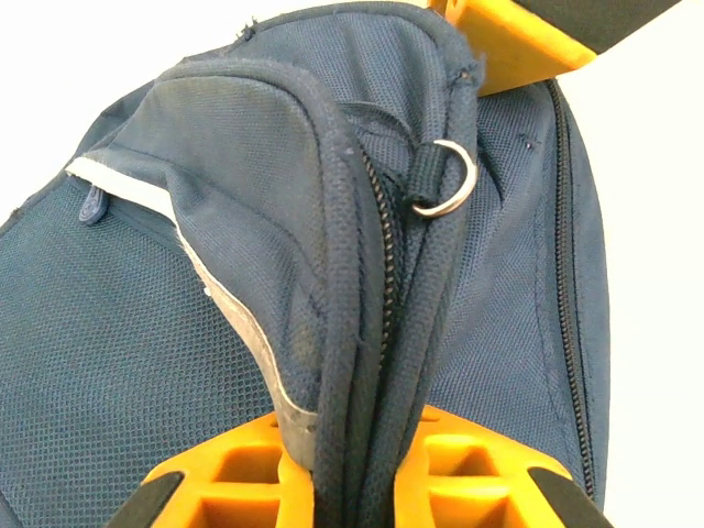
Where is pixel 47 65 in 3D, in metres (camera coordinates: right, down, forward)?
(-0.341, -0.222, 0.482)

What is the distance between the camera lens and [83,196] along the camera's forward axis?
187 millimetres

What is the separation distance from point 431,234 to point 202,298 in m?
0.09

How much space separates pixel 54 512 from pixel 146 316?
6.3 centimetres

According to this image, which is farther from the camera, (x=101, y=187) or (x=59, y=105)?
(x=59, y=105)

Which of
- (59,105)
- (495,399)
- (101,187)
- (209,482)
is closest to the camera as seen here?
(209,482)

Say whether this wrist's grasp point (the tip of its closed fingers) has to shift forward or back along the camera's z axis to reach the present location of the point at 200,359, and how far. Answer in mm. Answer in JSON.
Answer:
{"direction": "forward", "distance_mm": 39}

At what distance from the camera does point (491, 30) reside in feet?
0.33

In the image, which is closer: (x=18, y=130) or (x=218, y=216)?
(x=218, y=216)

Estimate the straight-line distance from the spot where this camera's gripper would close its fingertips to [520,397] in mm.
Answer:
62

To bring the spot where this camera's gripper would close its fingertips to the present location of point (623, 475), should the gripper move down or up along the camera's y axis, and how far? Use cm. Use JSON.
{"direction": "down", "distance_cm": 4.7}

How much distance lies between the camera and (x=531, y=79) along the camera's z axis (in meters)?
0.11

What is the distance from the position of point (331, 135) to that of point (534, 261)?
101mm

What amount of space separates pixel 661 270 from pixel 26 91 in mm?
606

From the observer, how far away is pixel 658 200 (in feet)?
0.66

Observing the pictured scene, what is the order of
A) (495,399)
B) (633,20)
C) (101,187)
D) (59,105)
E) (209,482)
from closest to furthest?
(209,482) → (633,20) → (495,399) → (101,187) → (59,105)

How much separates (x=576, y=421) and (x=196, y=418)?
0.383 ft

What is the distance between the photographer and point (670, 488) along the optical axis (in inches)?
6.12

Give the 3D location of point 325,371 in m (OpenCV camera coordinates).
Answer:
(-0.003, 0.016, 0.064)

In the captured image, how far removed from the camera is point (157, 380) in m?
0.14

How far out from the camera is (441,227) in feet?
0.24

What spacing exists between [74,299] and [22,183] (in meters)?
0.32

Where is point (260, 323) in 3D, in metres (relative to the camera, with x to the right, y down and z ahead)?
(-0.017, 0.012, 0.082)

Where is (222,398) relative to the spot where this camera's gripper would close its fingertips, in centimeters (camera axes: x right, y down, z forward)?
(-3.8, 0.6, 3.2)

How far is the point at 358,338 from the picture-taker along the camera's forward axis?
0.212 ft

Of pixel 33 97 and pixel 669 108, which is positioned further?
pixel 33 97

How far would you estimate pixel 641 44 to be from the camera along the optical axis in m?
0.24
